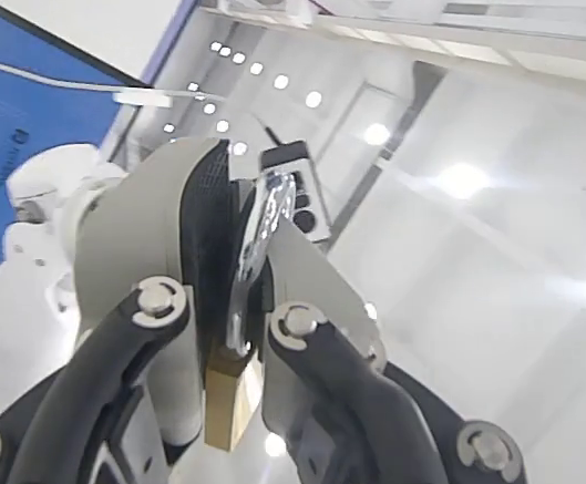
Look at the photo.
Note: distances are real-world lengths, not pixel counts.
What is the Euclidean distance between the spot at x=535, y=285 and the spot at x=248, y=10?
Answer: About 28.0 ft.
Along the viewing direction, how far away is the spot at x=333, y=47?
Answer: I'd estimate 38.8 ft.
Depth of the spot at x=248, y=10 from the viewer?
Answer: 38.6 ft from the camera.
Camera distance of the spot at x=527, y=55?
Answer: About 25.0 ft.
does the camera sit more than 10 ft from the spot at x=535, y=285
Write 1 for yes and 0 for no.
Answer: 1
